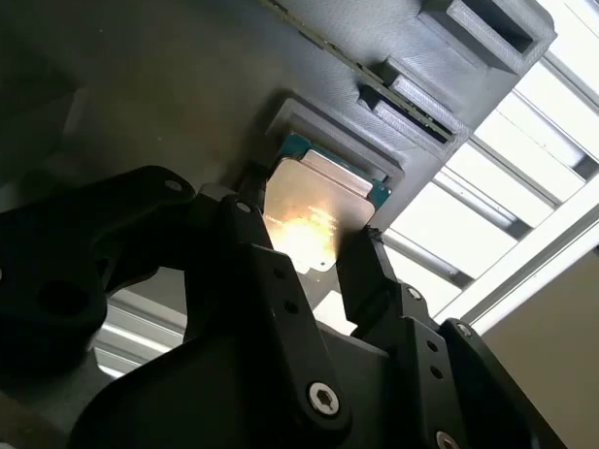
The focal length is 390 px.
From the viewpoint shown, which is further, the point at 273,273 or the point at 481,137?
the point at 481,137

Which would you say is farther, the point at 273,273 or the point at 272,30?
the point at 272,30

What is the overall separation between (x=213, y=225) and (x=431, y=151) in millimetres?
85

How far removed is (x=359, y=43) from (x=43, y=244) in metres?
0.12

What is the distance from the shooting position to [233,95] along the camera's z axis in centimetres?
15.2

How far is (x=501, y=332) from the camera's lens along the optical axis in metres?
0.28

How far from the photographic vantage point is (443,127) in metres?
0.14

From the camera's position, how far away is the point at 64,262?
6.8cm

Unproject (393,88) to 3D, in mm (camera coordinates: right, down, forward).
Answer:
(32, -46, 131)

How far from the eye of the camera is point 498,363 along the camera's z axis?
102 millimetres

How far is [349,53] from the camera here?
0.474 feet

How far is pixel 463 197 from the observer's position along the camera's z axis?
18.6 cm

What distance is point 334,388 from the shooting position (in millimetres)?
65

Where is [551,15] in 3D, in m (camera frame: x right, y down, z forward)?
(0.095, -0.079, 0.145)

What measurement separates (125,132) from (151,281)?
0.265ft

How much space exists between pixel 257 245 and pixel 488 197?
0.14 metres

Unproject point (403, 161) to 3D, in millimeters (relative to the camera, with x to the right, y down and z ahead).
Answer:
(45, -27, 166)

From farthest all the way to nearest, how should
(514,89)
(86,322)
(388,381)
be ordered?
(514,89), (388,381), (86,322)

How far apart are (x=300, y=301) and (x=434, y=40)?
0.379 feet

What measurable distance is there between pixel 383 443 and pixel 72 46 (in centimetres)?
16.3

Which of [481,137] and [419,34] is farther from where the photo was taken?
[481,137]

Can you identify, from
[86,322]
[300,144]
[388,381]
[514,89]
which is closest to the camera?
[86,322]

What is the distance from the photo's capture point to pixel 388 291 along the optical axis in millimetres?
126
